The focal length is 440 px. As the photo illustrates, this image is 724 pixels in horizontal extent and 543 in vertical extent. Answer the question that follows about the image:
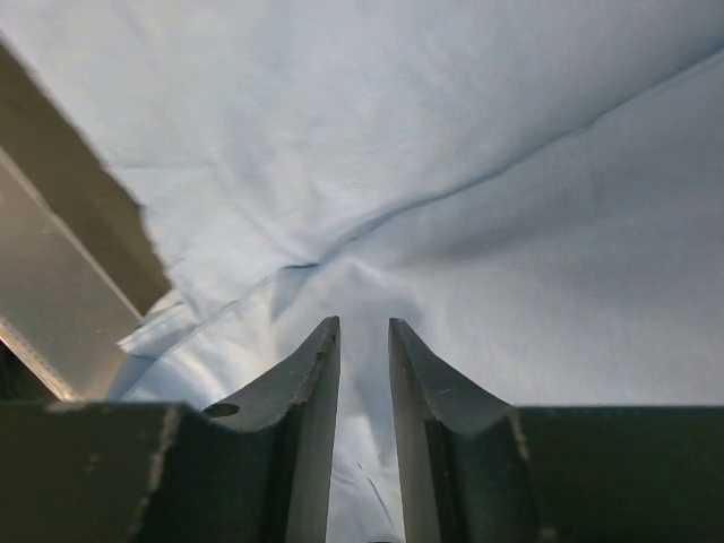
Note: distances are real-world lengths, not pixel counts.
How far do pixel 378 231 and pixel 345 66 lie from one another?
0.191 feet

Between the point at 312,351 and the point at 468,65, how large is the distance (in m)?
0.088

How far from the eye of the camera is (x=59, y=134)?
247 mm

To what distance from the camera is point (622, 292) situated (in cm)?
13.4

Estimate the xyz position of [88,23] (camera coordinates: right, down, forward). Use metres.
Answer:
(-0.118, -0.107, 0.185)

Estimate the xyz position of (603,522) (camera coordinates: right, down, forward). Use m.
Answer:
(0.016, 0.016, 0.029)

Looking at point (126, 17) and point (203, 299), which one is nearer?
point (126, 17)

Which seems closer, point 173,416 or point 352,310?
point 173,416

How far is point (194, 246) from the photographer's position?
0.233 meters

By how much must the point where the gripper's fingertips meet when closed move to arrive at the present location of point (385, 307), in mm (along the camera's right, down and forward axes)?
(9, -3, 40)

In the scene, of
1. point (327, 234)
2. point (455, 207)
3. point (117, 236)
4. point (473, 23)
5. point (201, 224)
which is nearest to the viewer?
point (473, 23)

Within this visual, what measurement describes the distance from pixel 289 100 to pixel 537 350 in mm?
127

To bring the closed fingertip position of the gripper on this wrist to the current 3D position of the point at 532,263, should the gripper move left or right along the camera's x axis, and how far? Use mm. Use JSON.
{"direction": "right", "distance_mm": 55}

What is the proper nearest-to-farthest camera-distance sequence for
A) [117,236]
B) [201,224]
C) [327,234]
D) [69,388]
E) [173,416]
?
[173,416], [327,234], [201,224], [117,236], [69,388]

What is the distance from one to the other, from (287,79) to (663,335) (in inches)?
5.81

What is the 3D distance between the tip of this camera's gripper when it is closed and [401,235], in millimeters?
37

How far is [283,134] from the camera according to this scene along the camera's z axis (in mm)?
164

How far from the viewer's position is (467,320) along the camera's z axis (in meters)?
0.172

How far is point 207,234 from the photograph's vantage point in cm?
22.2

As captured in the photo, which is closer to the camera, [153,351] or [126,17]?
[126,17]

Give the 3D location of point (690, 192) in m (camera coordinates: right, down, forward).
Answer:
(0.083, -0.021, 0.112)

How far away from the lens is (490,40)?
11.6cm

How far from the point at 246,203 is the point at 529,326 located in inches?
5.03

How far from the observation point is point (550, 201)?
0.130 meters

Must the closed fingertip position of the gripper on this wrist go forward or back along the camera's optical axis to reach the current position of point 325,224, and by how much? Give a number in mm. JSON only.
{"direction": "forward", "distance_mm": 30}

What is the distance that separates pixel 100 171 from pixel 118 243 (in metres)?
0.055

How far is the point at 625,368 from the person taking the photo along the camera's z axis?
14.9 cm
